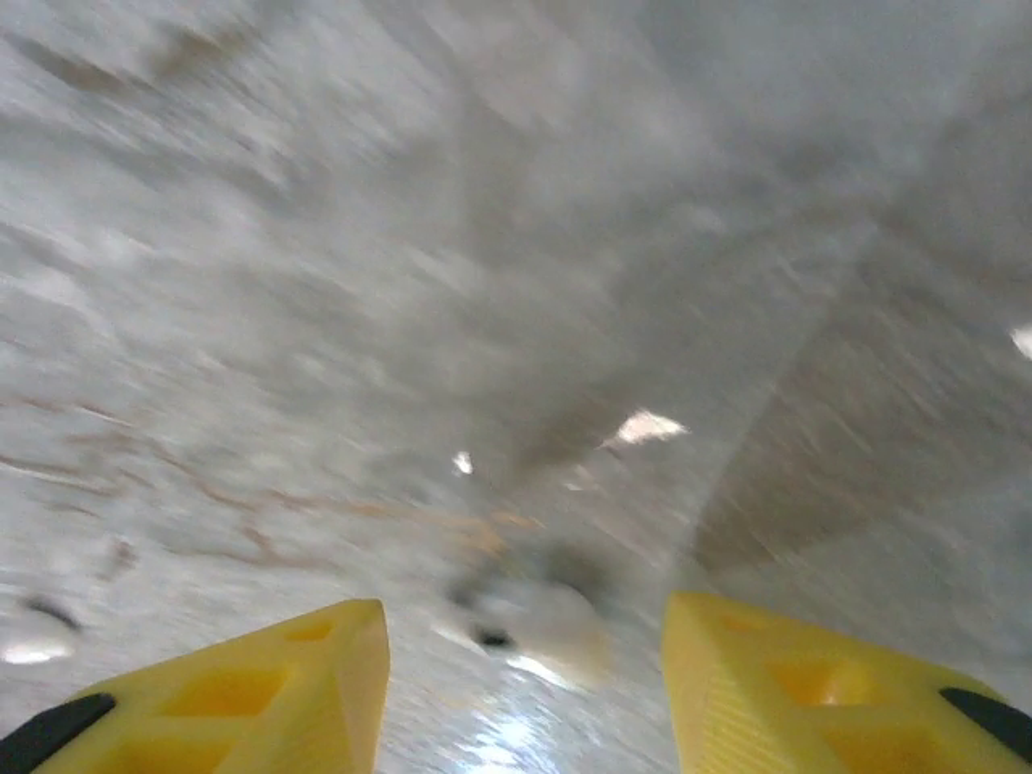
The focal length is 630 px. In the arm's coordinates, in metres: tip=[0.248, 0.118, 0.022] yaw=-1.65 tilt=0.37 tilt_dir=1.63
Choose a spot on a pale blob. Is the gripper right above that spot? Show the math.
Pale blob: pixel (547, 626)
Where the gripper would land: (549, 572)
Gap right in the image ~ 0.001 m
Gap up in the image ~ -0.010 m
Image right, in the arm's axes = (cos(yaw), sin(yaw)) = (cos(-1.65), sin(-1.65)) = (-0.079, -0.997)
Image up, in the arm's axes = (-sin(yaw), cos(yaw)) = (0.997, -0.079)
Move = gap right * image right + gap up * image up = 0.001 * (-0.079, -0.997) + (-0.010) * (0.997, -0.079) = (-0.010, 0.000) m
Goal = tip + move = (0.248, 0.118) + (-0.010, 0.000) = (0.238, 0.118) m
Length of the move = sqrt((-0.010)**2 + 0.000**2) = 0.010 m
Lined up (within 0.02 m)? 0.010 < 0.02, so yes
